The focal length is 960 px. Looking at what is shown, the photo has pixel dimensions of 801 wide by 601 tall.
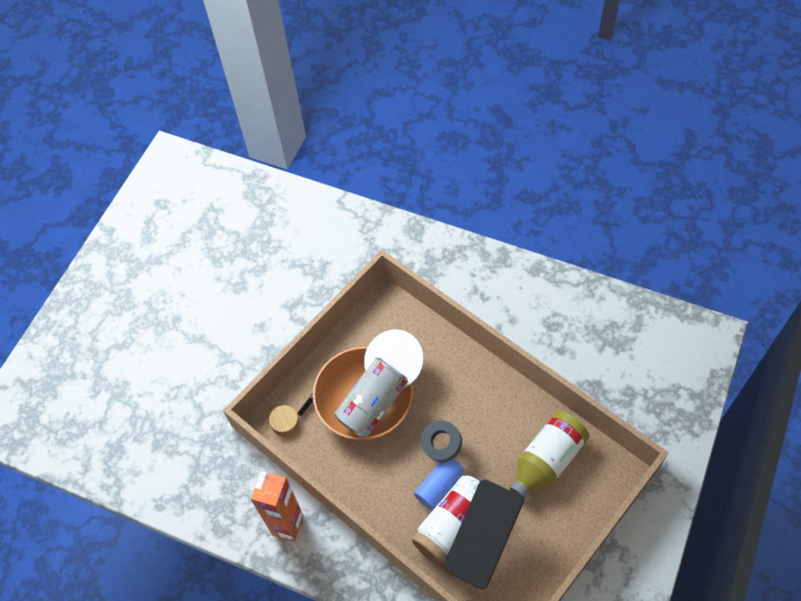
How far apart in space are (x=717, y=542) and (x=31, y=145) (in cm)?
233.5

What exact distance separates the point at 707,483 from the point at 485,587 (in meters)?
0.706

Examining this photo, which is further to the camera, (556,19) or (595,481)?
(556,19)

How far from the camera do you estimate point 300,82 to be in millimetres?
3052

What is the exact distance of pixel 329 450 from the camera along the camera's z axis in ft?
5.304

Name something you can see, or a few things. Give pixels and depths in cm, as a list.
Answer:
- jar (445, 522): 147.8 cm
- can (370, 397): 154.5 cm

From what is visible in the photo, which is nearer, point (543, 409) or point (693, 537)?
point (543, 409)

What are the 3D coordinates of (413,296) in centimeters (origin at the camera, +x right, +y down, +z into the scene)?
(2.4, -0.7, 175.1)

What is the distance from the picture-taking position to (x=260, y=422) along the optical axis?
1.646m

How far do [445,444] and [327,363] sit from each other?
0.790ft

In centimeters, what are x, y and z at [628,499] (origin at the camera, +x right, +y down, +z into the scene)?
(35.2, 30.7, 148.1)

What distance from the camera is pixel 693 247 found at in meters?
2.699

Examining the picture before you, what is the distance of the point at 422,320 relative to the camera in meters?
1.727

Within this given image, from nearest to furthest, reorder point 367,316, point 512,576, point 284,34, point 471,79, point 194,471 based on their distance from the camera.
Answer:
point 512,576
point 194,471
point 367,316
point 284,34
point 471,79

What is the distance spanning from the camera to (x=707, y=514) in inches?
71.07

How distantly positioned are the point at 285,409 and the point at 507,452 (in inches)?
14.99

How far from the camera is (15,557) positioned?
235.8 centimetres

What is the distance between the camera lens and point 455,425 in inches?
64.11
